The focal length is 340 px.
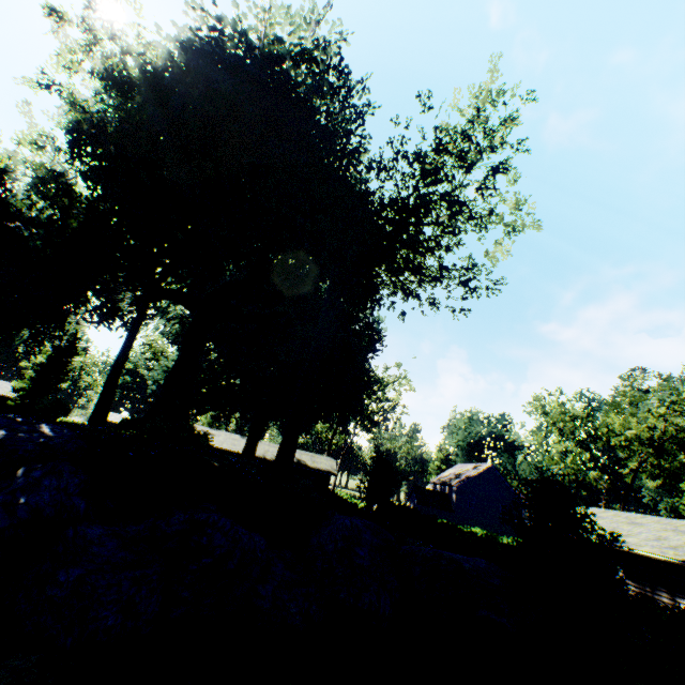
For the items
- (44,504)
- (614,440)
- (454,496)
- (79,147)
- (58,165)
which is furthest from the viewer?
(454,496)

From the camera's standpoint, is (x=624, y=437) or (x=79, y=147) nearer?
(x=79, y=147)

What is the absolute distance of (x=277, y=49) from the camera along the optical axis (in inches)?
674

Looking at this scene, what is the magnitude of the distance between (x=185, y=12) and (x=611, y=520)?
3824cm

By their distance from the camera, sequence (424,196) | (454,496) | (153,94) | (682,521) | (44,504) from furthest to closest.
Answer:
(454,496) → (682,521) → (153,94) → (424,196) → (44,504)

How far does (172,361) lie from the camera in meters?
37.6

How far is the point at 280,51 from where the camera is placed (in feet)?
57.7

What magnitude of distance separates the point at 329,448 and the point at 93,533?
53643mm

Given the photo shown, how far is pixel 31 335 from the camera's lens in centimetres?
3581

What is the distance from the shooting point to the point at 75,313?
4053 centimetres

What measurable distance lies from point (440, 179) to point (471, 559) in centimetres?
1473

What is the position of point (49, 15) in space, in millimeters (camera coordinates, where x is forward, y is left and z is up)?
(15633, 13361, 14924)

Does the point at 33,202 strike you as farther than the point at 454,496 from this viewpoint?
No

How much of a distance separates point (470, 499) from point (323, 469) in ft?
101

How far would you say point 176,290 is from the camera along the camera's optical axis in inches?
1079

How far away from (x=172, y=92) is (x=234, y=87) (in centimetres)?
515

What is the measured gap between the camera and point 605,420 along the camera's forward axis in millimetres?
39312

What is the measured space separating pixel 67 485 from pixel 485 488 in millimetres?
54755

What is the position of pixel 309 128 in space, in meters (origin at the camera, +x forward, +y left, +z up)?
(16.86, 1.61, 10.51)

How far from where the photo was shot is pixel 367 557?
994 centimetres

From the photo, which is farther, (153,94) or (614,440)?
(614,440)

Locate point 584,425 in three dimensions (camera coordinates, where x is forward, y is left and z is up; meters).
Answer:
(38.69, -27.38, -9.37)

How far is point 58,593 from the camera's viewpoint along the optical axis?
632 cm
